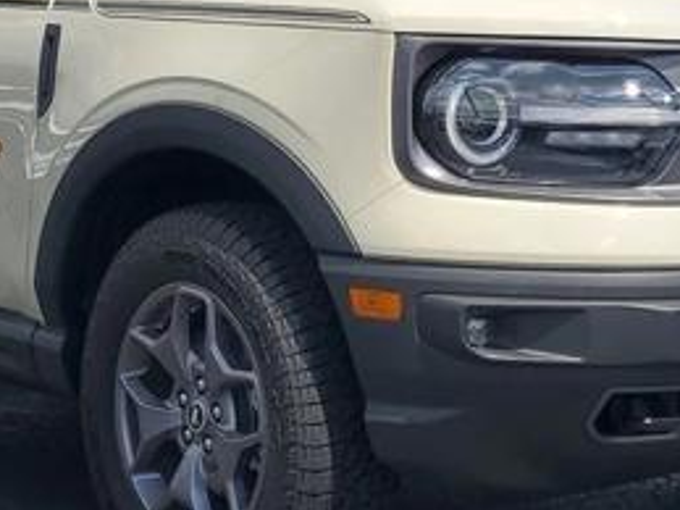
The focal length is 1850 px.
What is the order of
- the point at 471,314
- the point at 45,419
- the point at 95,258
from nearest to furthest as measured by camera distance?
the point at 471,314 → the point at 95,258 → the point at 45,419

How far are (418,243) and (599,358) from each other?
1.28 feet

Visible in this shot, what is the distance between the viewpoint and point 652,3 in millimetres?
3562

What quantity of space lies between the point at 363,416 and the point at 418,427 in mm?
142

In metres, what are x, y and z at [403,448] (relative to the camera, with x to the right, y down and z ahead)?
(0.12, 0.36, 3.51)

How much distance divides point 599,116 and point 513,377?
50 cm

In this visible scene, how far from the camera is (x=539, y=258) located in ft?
11.1

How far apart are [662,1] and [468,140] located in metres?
0.51

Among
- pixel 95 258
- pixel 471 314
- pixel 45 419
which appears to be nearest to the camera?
pixel 471 314

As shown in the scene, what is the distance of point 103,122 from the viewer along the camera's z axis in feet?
13.3

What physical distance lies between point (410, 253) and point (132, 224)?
999mm

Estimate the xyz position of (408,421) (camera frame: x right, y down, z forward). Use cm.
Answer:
(13, 31, 348)

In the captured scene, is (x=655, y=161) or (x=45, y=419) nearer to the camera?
(x=655, y=161)

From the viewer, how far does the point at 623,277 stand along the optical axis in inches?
132

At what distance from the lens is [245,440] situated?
382cm

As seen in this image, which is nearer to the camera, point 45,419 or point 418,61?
point 418,61

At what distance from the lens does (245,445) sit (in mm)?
3822

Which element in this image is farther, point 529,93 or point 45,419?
point 45,419

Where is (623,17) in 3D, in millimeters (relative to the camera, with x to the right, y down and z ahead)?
(530, -444, 3449)

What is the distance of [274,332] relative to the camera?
366cm

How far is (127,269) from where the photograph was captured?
3.99 meters

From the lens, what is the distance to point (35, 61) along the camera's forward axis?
428 centimetres

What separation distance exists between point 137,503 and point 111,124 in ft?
2.69
